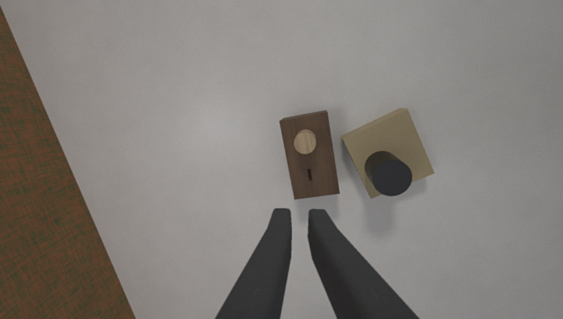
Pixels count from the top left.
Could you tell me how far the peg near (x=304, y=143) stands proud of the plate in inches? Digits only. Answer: 1
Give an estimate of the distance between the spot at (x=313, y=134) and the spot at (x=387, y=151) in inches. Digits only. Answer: 4
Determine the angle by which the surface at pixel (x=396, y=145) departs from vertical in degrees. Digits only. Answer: 90
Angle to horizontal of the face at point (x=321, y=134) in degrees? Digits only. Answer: 0
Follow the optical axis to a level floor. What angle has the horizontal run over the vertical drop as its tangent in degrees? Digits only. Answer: 16
